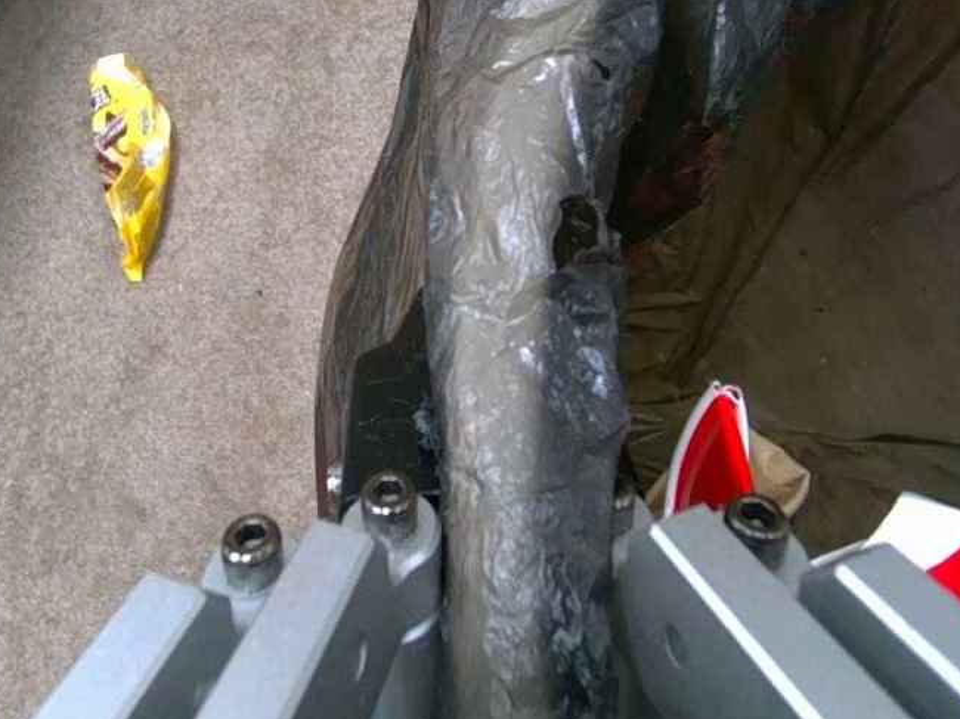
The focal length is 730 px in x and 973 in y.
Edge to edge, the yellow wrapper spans 2.6 inches.
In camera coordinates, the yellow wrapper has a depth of 25.0 inches.
